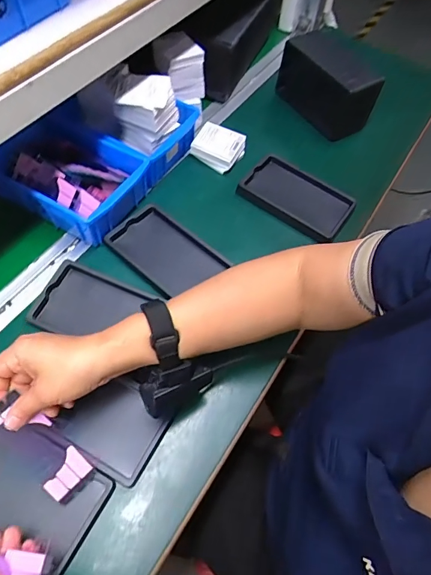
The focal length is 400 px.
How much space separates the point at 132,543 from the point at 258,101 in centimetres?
73.7

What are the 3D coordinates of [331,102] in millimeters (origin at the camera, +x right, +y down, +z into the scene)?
(193, -306, 669)

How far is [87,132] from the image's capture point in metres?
0.569

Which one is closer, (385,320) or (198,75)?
(385,320)

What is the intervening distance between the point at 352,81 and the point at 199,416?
540mm

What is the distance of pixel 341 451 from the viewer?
0.983 ft

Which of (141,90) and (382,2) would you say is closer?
(141,90)

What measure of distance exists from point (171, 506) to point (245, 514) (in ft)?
0.474

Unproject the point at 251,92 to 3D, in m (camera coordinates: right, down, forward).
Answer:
(0.067, -0.365, 0.755)

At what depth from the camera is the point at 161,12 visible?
500 millimetres

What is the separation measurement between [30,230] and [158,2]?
0.333 metres

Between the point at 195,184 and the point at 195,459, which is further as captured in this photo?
the point at 195,184

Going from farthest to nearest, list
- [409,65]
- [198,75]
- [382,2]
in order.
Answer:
[382,2] > [409,65] > [198,75]

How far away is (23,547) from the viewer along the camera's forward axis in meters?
0.344

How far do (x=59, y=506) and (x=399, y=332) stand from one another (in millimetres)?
350

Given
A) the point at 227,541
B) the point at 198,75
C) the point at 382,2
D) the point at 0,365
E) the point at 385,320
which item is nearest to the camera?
the point at 385,320

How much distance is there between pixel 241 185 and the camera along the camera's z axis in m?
0.603

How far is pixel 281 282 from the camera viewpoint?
40.3 centimetres

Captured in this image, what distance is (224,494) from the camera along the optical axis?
0.567 meters

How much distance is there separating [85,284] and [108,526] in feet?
0.911

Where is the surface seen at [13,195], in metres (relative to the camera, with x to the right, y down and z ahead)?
(-0.269, -0.123, 0.537)

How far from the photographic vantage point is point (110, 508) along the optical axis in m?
0.394

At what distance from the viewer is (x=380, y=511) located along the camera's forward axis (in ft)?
0.739
